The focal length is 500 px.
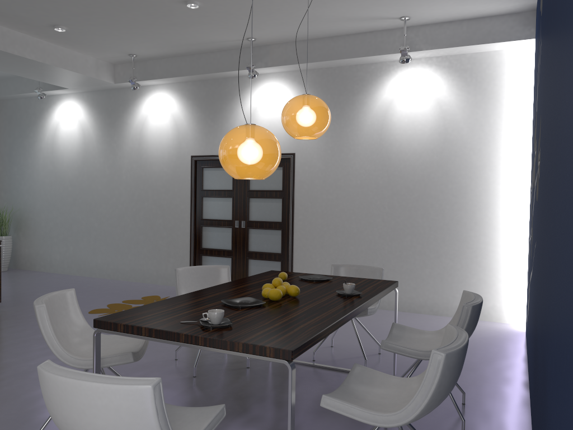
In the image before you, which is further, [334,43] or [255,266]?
[255,266]

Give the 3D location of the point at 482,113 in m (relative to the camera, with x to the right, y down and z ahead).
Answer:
(2.33, -1.20, 5.90)

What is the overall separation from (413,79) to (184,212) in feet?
12.8

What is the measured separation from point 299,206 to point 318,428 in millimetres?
4112

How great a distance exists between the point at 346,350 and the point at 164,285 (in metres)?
4.12

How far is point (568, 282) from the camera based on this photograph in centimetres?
126

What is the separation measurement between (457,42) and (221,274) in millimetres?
3798

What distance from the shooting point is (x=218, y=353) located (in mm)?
4521

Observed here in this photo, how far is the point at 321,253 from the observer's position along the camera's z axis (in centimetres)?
680

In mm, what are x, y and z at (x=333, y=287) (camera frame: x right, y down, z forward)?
(342, 525, 3592)

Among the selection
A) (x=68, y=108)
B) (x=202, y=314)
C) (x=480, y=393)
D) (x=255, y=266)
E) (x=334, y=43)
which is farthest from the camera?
(x=68, y=108)

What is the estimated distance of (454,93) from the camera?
6.03 meters

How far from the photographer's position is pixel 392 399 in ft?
7.86

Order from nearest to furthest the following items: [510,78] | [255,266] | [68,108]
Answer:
[510,78] → [255,266] → [68,108]

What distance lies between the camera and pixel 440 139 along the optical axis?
6108 millimetres

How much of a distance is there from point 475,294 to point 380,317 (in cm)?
283

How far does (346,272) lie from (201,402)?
74.1 inches

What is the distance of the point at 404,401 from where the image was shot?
2.36m

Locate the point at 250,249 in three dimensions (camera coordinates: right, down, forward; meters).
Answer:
(-0.52, 0.52, 7.31)

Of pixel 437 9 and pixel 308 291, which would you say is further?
pixel 437 9

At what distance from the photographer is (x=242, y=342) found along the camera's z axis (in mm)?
2182

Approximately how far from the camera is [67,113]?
876 cm

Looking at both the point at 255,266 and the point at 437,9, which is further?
the point at 255,266
